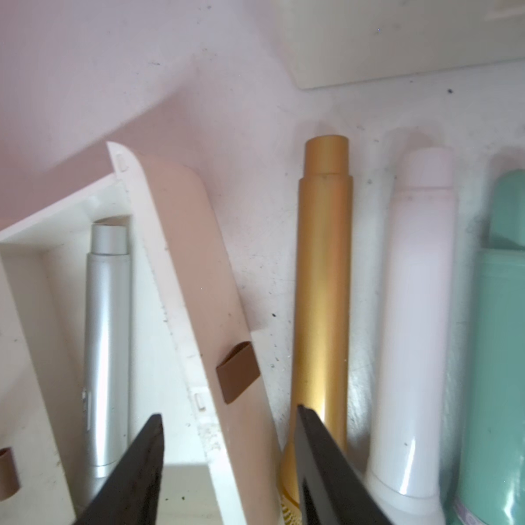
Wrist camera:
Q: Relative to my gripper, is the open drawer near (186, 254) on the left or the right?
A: left
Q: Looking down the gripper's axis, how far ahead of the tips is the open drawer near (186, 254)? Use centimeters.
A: 8.6
